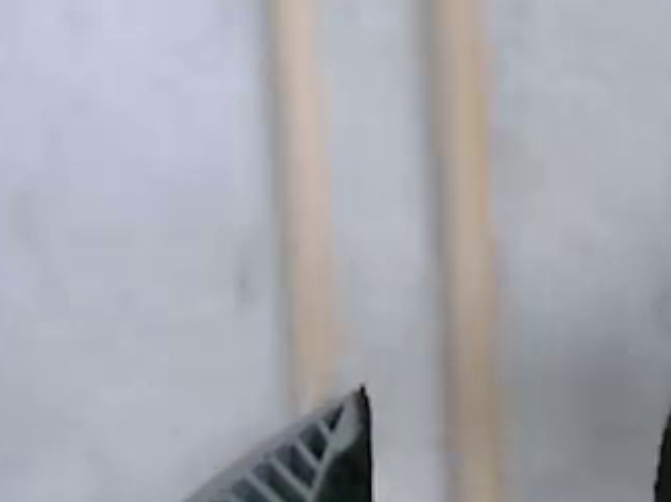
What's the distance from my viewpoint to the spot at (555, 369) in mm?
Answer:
I'd say 131 mm.
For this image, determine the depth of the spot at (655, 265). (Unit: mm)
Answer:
The camera is 126 mm from the spot at (655, 265).
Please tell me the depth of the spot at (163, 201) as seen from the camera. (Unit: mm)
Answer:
135 mm, roughly.
